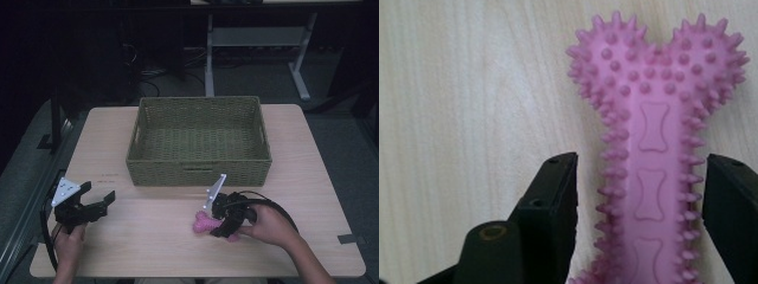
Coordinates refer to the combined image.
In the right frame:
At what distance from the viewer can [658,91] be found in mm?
98

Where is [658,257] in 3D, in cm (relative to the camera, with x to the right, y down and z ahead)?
(2.5, 3.2, 8.5)

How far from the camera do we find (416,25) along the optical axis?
148 millimetres

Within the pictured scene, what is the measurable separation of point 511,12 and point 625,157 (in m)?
0.084

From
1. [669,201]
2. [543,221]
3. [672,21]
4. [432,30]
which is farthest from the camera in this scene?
[432,30]

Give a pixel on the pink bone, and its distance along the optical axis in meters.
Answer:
[654,176], 0.095 meters

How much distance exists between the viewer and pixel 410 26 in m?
0.149

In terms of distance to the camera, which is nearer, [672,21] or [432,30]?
[672,21]

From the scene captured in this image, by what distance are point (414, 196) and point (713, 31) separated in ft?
0.422

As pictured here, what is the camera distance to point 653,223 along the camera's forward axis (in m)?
0.093

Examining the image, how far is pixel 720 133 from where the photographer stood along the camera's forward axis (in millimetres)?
117

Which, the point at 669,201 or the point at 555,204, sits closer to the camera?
the point at 555,204

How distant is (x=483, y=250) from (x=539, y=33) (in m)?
0.099

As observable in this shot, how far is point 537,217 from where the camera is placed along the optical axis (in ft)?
0.227

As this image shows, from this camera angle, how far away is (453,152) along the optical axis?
13.8cm

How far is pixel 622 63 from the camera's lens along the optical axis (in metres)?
0.100

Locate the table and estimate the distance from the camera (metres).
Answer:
(448, 88), 0.142 metres

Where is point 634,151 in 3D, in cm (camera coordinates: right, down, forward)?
(2.1, 0.3, 9.7)
